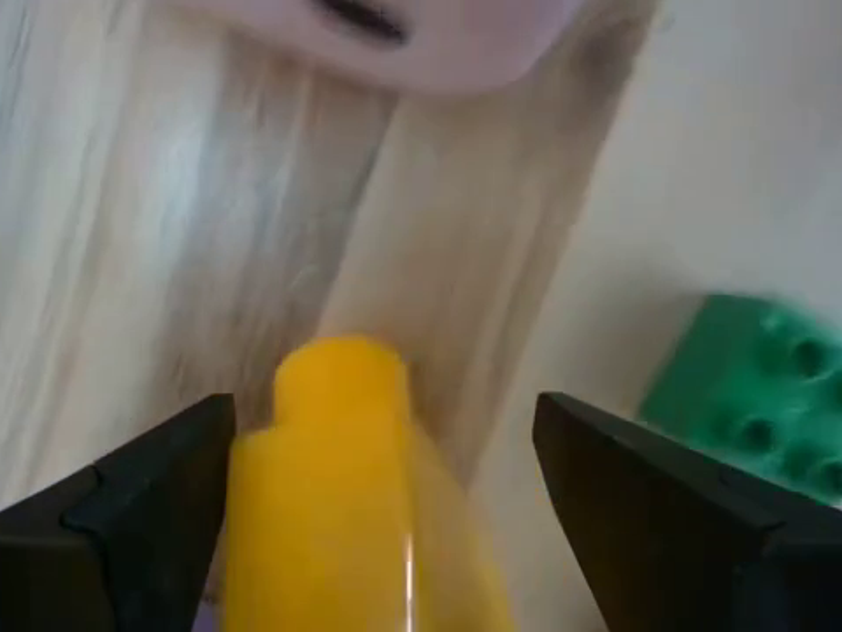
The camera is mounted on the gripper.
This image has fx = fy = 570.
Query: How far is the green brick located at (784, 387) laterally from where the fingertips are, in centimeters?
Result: 6.9 cm right
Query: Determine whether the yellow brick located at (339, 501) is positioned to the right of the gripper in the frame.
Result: no
